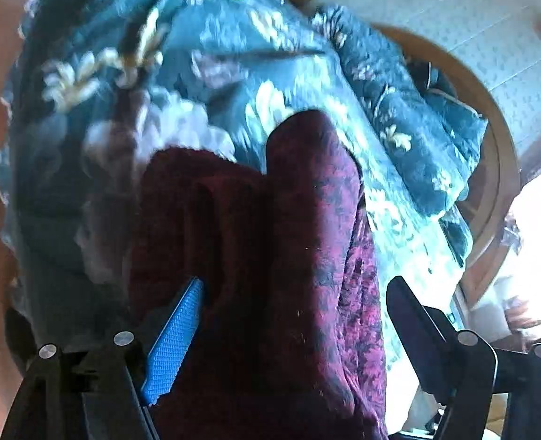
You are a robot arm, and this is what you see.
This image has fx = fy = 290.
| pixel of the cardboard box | Not in the image |
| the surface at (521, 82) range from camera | 3.9 feet |
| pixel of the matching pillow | (395, 100) |
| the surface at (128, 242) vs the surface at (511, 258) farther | The surface at (511, 258) |
